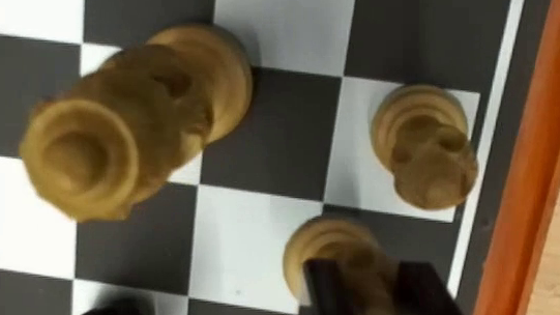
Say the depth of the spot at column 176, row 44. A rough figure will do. 22 centimeters
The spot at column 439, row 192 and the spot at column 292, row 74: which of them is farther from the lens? the spot at column 292, row 74
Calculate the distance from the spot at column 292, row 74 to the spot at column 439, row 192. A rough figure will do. 7 centimeters
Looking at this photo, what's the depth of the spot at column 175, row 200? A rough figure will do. 24 centimeters
